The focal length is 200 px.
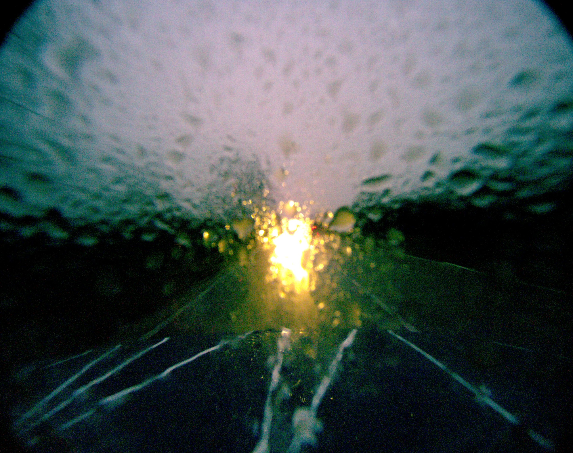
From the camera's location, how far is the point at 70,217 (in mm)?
6892

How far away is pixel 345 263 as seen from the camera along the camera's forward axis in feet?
29.0

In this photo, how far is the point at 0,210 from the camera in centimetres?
442

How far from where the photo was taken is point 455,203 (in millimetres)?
12471

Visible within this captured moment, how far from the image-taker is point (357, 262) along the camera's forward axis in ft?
29.4

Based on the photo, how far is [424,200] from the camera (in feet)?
53.6

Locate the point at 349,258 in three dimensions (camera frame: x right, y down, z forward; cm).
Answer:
(309, 149, 1010)

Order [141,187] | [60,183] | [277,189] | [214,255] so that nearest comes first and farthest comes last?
[60,183]
[141,187]
[214,255]
[277,189]

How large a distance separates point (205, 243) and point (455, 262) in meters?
13.7

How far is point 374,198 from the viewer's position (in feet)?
102

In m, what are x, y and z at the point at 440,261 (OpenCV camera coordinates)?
(6.37, 1.37, 8.40)

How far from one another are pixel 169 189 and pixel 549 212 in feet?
54.6

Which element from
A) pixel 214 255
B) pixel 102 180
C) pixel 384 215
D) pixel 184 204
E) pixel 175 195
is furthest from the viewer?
pixel 384 215

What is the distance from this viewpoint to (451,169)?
14.2 metres

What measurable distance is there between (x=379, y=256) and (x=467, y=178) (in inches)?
356

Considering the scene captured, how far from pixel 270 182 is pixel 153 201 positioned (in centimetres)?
2355

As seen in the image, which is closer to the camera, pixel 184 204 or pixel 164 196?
pixel 164 196

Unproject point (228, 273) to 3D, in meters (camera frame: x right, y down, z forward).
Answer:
(-2.30, 1.74, 7.88)

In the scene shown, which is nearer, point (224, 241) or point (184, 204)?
point (184, 204)

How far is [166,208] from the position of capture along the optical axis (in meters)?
9.85

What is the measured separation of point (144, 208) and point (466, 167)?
2065 centimetres

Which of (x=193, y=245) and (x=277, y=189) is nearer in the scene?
(x=193, y=245)

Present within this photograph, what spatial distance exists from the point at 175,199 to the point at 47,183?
4.87 meters
